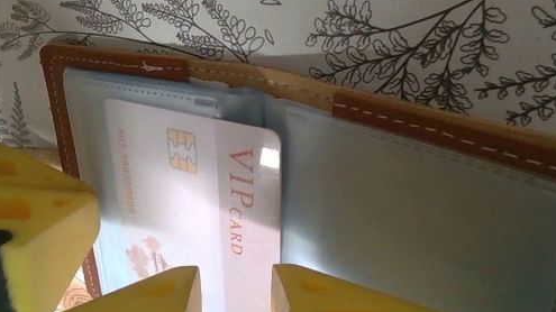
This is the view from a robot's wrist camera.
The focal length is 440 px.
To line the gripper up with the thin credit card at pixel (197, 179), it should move 10 millimetres left and 11 millimetres up.
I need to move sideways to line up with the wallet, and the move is 41 millimetres right.
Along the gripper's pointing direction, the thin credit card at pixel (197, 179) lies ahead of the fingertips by 25 millimetres.
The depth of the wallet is 83 millimetres.
